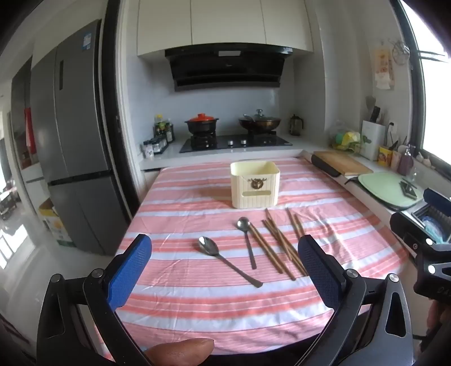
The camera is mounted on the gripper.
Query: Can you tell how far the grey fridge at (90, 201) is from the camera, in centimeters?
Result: 98.1 cm
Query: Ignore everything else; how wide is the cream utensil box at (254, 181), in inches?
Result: 6.1 in
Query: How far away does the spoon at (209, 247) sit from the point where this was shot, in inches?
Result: 16.5 in
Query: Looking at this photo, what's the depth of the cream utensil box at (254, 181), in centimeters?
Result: 53.6 cm
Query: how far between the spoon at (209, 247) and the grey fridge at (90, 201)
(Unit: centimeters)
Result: 108.6 cm
